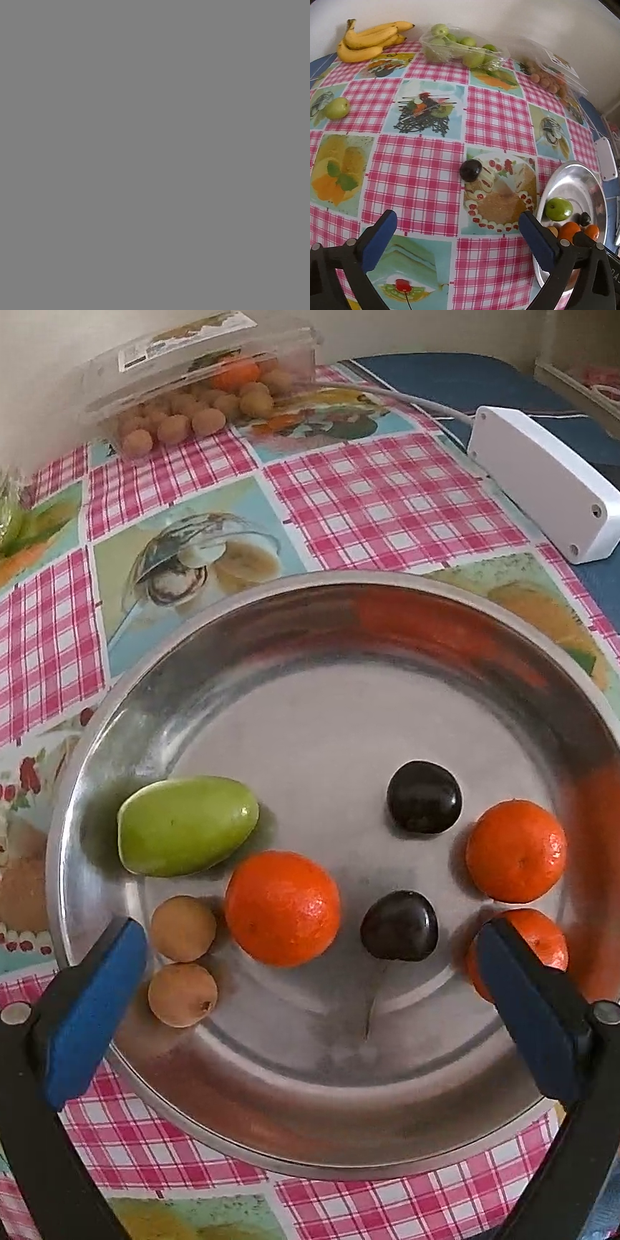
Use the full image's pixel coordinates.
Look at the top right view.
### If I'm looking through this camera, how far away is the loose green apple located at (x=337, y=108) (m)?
approx. 0.155 meters

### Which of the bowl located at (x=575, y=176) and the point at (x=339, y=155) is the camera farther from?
the bowl located at (x=575, y=176)

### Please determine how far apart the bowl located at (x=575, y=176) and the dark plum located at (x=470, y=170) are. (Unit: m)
approx. 0.209 meters

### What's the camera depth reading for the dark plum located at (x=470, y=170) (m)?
approx. 0.165 meters

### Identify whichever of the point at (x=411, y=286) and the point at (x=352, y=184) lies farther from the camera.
the point at (x=352, y=184)

